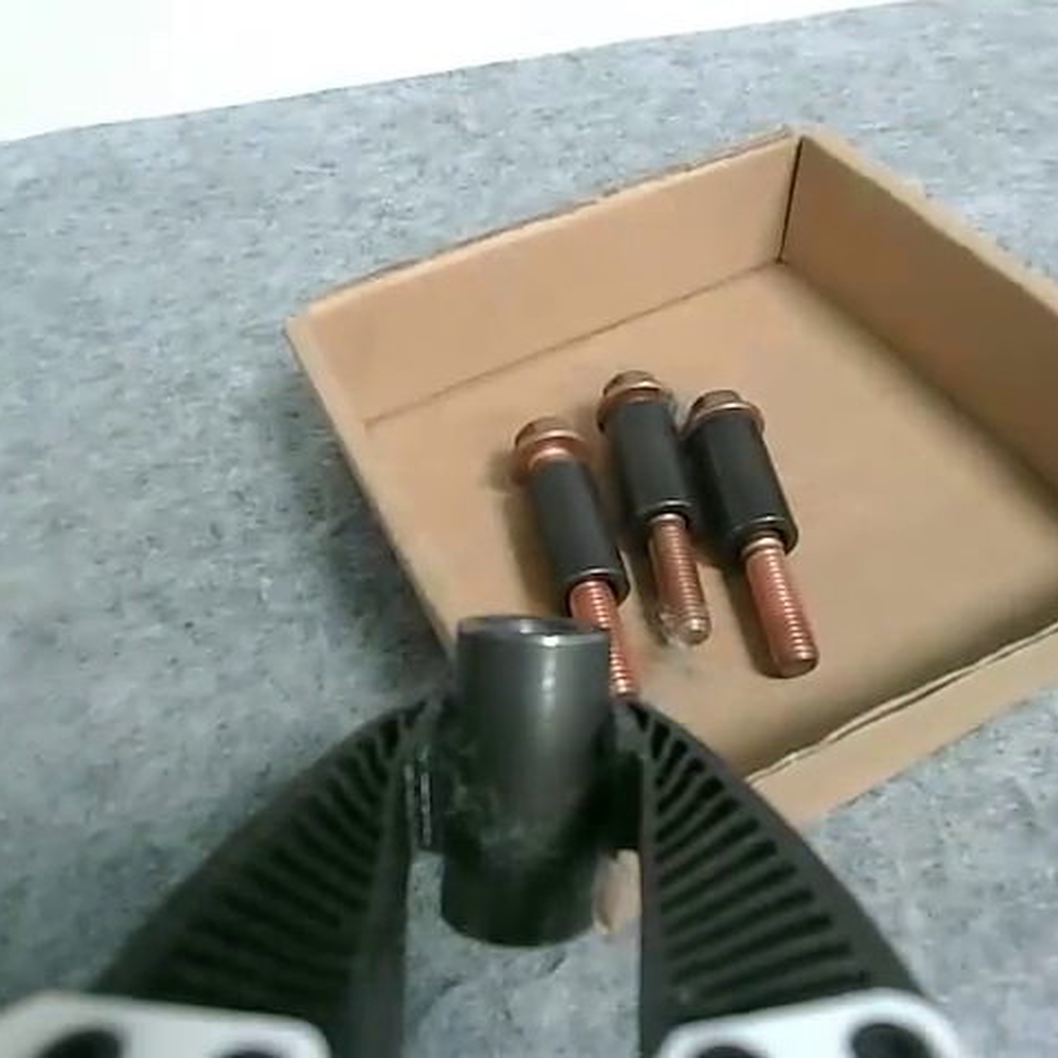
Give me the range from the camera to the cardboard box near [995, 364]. Roughly 244 millimeters
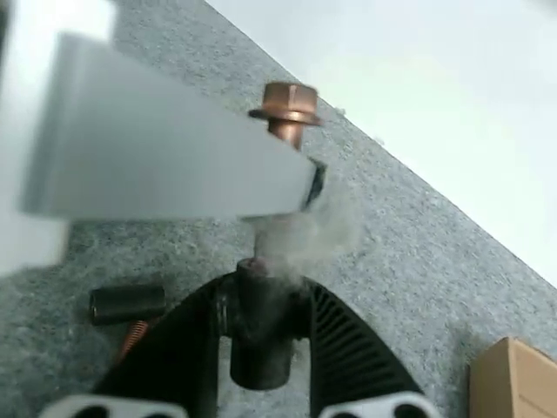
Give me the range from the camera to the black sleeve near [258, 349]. Roughly 106 millimeters
